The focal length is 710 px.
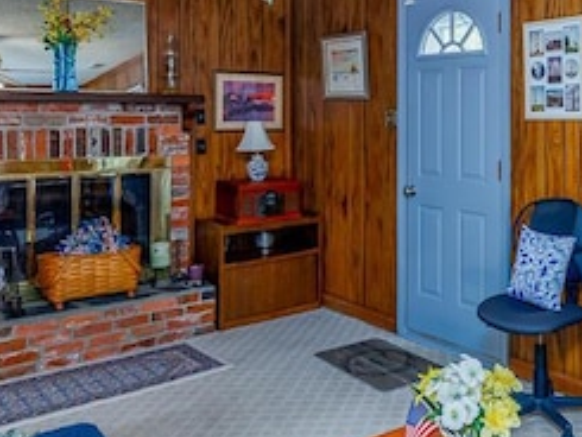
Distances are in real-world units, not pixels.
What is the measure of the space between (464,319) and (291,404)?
1.09 meters

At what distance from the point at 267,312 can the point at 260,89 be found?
164cm

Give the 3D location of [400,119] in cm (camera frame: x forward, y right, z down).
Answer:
(447, 69, -62)

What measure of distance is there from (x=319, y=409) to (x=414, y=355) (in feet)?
2.85

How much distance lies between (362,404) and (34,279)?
2.27m

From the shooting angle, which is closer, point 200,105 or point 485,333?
point 485,333

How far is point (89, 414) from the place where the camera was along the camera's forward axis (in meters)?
3.86

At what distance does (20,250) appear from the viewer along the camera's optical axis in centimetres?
485

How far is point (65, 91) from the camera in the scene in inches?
188

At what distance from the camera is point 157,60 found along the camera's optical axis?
17.1 ft

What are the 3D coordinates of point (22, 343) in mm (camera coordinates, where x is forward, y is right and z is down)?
(4462, -1364, 630)

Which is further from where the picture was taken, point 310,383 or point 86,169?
point 86,169

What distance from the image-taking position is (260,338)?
190 inches

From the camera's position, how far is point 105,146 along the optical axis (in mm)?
4958

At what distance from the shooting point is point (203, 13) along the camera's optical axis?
5.28 meters

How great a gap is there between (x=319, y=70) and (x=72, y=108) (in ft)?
5.29

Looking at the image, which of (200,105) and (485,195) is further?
(200,105)

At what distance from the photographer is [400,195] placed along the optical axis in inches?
179

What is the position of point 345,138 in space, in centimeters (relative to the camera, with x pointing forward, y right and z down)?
(509, 39, -57)

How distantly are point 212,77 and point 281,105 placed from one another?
1.87ft

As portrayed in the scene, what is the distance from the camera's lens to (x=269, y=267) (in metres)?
5.24
